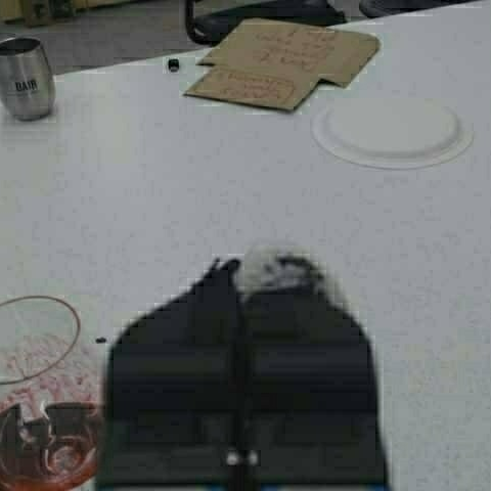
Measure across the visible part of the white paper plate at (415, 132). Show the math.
Physical size ~ 21.1 cm
Endpoints: (313, 132), (472, 132)
Size in pixels = 472 - 313 = 159 px
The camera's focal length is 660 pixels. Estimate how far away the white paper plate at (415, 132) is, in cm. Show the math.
Depth = focal length * physical size / size in pixels = 660 * 21.1 / 159 = 87.6 cm
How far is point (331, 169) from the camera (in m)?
0.822
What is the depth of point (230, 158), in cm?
85.5
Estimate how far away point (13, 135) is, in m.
0.934
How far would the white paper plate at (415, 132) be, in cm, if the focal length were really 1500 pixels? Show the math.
Depth = focal length * physical size / size in pixels = 1500 * 21.1 / 159 = 199.1 cm
